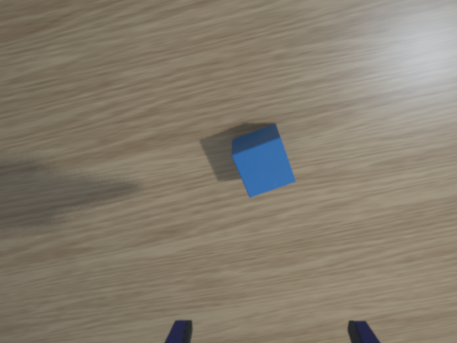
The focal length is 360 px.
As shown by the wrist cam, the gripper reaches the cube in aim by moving up.
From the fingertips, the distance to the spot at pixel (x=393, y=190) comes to 19 centimeters.
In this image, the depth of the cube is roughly 24 centimeters.
